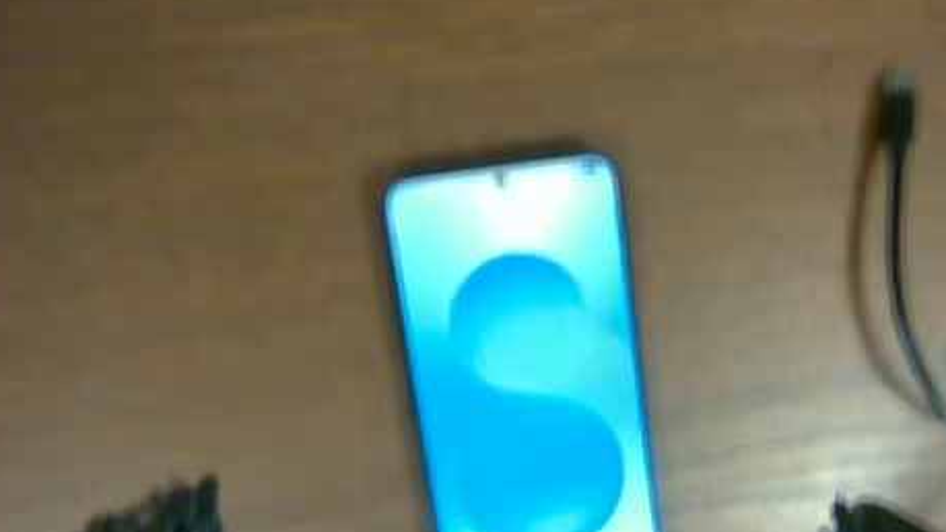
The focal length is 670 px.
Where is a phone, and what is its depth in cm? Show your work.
Location: (505, 229)
Edge pixels: (417, 415), (641, 384)
Apparent size = sqrt((641 - 417)**2 + (415 - 384)**2) = 226 px
Actual size ~ 7.4 cm
Depth = focal length * actual size / apparent size = 670 * 7.4 / 226 = 21.9 cm
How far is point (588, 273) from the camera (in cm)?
21.7
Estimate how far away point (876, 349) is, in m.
0.24
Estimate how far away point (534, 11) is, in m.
0.21
